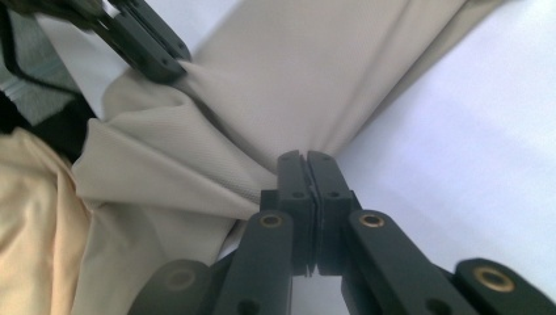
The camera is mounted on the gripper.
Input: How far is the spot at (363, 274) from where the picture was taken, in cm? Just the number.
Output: 6.2
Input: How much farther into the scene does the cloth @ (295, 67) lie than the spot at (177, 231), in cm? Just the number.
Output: 4.0
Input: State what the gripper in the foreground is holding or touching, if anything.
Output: The gripper's closed jaws are pinching or touching a piece of greyish-beige fabric.
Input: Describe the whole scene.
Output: A dark gripper with closed jaws reaches in from the bottom of the view to a rumpled greyish-beige cloth on a white surface. Another dark gripper is at the cloth near the top left. A peach-coloured piece of fabric lies at the lower left.
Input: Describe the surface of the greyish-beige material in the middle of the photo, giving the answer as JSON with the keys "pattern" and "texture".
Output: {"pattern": "plain", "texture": "soft folds and creases with a fine weave"}
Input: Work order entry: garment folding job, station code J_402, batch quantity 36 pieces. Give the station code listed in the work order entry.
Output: Station code J_402
